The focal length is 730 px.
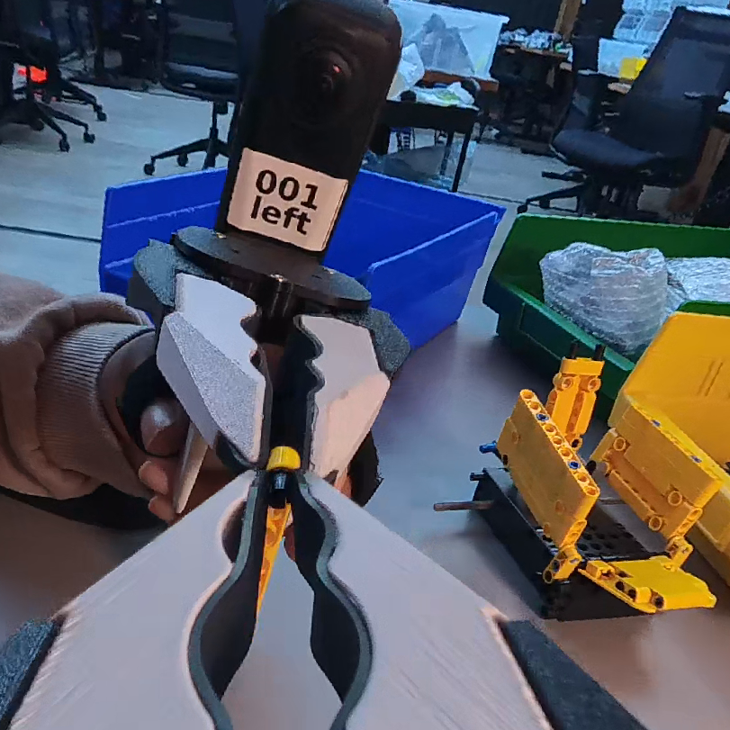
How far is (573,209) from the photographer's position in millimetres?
5104

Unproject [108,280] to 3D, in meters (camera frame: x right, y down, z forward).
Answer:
(-0.193, -0.056, 0.551)

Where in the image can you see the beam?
[269, 551]

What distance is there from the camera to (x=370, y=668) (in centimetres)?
8.2

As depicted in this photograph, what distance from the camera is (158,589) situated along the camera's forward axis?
0.09 meters

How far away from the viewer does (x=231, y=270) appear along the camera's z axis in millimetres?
249

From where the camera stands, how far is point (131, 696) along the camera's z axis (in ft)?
0.24

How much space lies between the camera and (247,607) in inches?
3.86

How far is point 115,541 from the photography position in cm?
34.0

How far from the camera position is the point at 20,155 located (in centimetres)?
417.4

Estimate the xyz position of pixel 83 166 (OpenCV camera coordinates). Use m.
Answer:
(-1.562, -1.005, 4.184)

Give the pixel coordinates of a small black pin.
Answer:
(277, 486)

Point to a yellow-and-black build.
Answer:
(596, 509)

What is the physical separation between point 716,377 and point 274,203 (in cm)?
34.8
